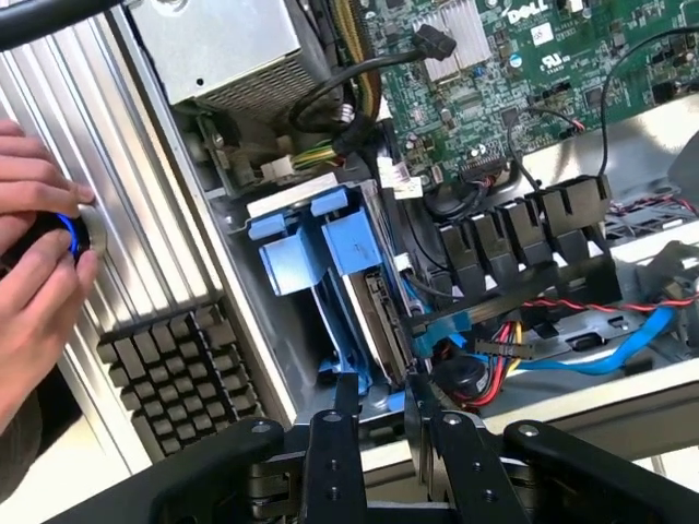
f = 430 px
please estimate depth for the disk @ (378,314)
214mm.

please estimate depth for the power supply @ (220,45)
178mm.

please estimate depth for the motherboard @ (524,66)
303mm.

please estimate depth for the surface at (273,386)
206mm.

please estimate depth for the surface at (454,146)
319mm.

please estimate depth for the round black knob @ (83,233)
361mm.

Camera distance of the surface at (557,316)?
254mm.

